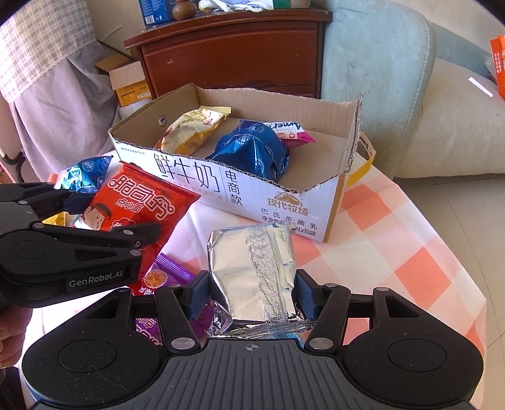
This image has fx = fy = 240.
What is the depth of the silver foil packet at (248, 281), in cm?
13.0
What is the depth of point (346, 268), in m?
0.208
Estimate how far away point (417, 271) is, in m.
0.197
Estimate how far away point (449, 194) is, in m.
0.626
